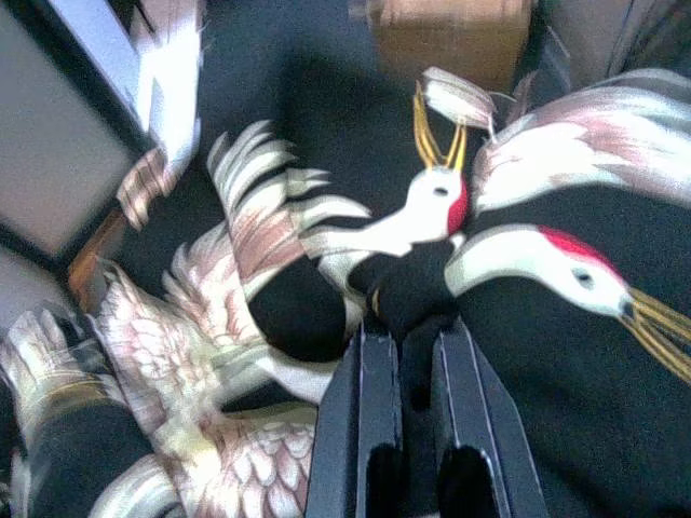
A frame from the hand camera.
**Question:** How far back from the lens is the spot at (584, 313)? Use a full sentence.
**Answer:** The camera is separated from the spot at (584, 313) by 108 millimetres.

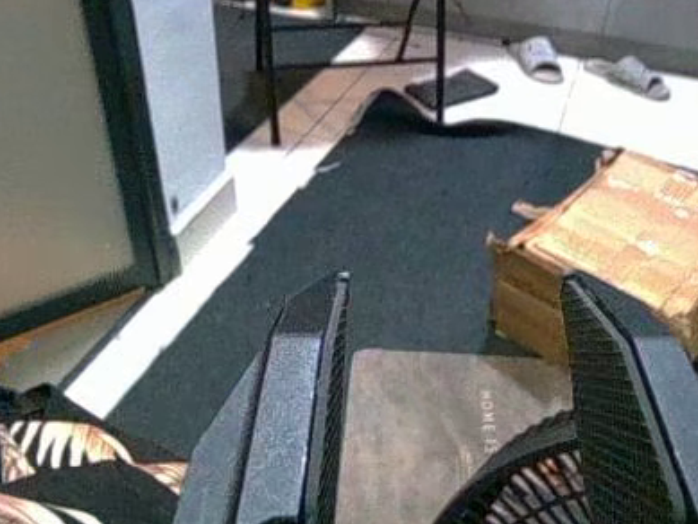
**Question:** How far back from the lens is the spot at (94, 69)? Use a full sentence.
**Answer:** The camera is separated from the spot at (94, 69) by 1007 millimetres.

